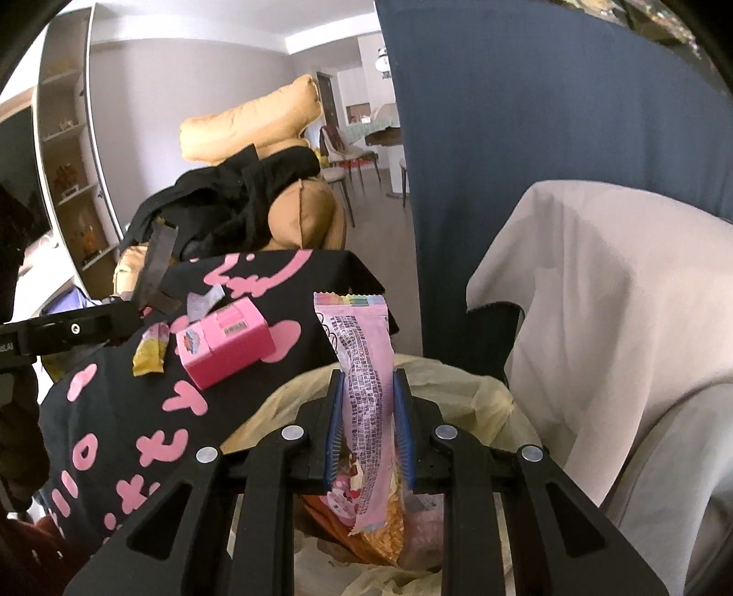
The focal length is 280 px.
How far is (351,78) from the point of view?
4078 mm

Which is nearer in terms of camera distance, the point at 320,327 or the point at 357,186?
the point at 320,327

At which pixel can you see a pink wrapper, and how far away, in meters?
(366, 366), 0.116 meters

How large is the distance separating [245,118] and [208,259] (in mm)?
719

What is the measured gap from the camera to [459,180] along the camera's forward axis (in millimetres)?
327

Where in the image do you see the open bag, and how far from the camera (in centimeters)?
(283, 403), 23.2 centimeters

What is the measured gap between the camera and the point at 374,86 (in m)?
3.248

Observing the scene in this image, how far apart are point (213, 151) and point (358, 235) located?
134.2 cm

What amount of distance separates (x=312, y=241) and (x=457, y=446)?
544 mm

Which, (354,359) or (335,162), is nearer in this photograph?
(354,359)

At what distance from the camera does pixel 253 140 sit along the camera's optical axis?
90.3 centimetres

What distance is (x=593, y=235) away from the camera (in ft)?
0.477

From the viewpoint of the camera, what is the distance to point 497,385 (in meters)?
0.218

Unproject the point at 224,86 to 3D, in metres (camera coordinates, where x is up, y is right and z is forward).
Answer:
(2.536, -1.623, 2.173)

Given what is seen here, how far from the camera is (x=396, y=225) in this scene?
2.162m

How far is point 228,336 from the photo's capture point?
11.17 inches

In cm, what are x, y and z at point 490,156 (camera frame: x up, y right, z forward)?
(19.2, 15.6, 29.5)

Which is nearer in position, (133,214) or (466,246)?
(466,246)

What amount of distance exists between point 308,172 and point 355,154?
2.987 metres
